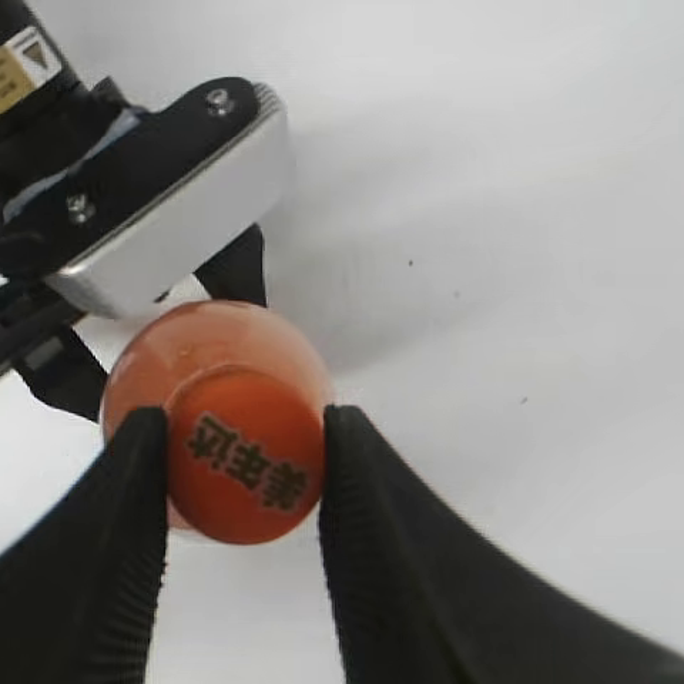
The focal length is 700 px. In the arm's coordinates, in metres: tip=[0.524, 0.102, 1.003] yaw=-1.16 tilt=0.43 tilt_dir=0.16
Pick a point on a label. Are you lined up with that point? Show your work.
Label: at (14, 70)
Spot straight below the gripper: (247, 462)
Offset right in the picture ≈ -0.056 m
Offset up in the picture ≈ 0.095 m
Picture right, in the arm's axes = (cos(yaw), sin(yaw)) = (cos(-1.16), sin(-1.16)) = (0.399, -0.917)
Picture up, in the arm's axes = (-sin(yaw), cos(yaw)) = (0.917, 0.399)
Move = offset right × picture right + offset up × picture up = -0.056 × (0.399, -0.917) + 0.095 × (0.917, 0.399) = (0.065, 0.089) m
Goal = tip + move = (0.524, 0.102) + (0.065, 0.089) = (0.589, 0.191) m
Distance to move = √(0.065² + 0.089²) = 0.110 m
Lined up (within 0.02 m)? 0.110 ≥ 0.02, so no
